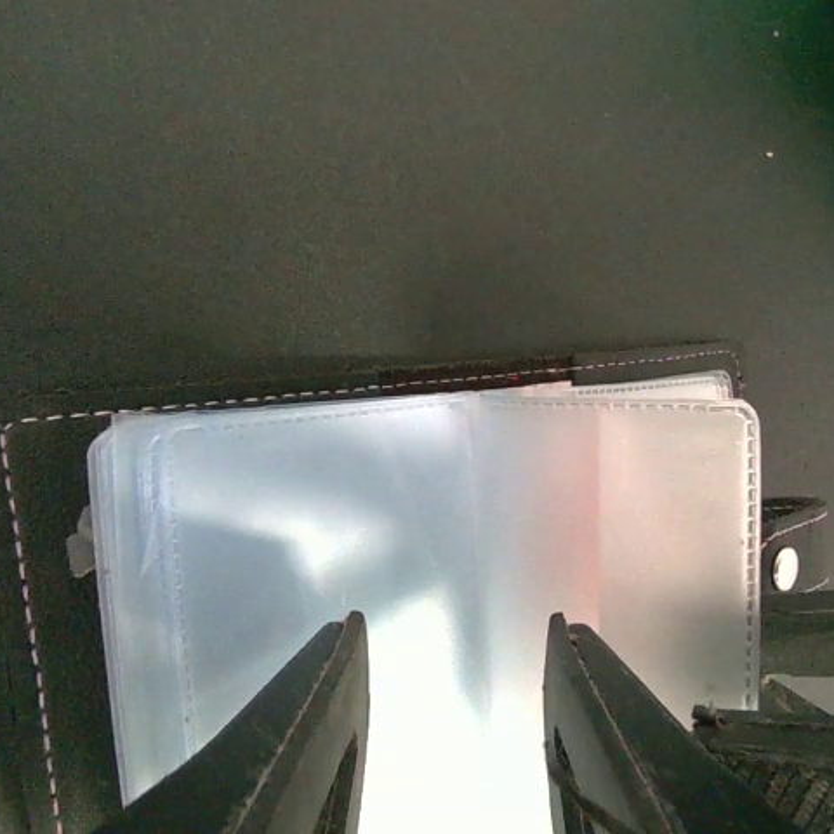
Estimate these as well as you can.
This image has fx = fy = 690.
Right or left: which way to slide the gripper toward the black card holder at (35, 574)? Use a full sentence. Relative to the gripper, the black card holder at (35, 574) is on the left.
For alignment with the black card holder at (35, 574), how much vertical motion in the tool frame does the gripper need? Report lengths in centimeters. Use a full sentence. To bring the jaws onto the black card holder at (35, 574) vertically in the wrist view, the gripper should travel 1.1 centimetres up.
